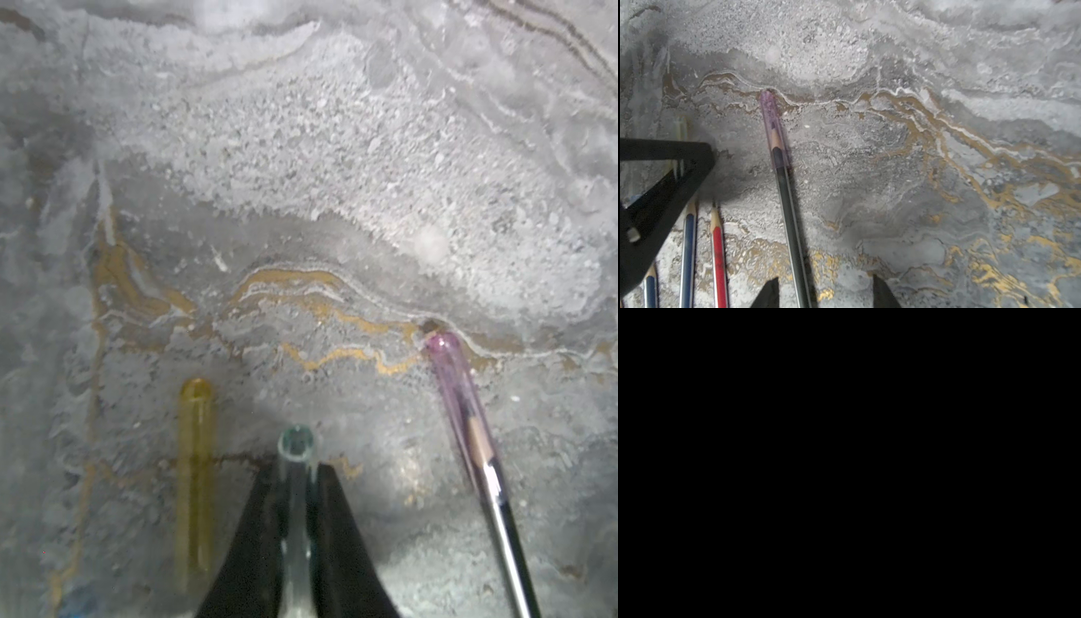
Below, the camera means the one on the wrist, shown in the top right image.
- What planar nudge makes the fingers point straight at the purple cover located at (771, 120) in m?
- Left 0.038 metres, up 0.037 metres.
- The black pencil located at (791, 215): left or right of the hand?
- Left.
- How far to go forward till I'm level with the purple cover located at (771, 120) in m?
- 0.087 metres.
